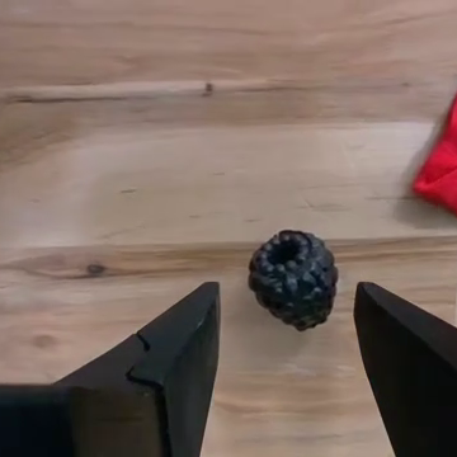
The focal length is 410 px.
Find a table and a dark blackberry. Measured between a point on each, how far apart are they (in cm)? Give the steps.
Table: at (104, 165), depth ~ 11.3 cm
Dark blackberry: at (293, 278), depth ~ 10.3 cm
Offset across the image ~ 5.9 cm
Depth offset = 11.3 - 10.3 = 1.0 cm
Distance = sqrt(offset across the image**2 + depth offset**2) = sqrt(5.9**2 + 1.0**2) = 6.0 cm
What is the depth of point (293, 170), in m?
0.114
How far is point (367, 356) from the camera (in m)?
0.098
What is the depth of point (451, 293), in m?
0.124
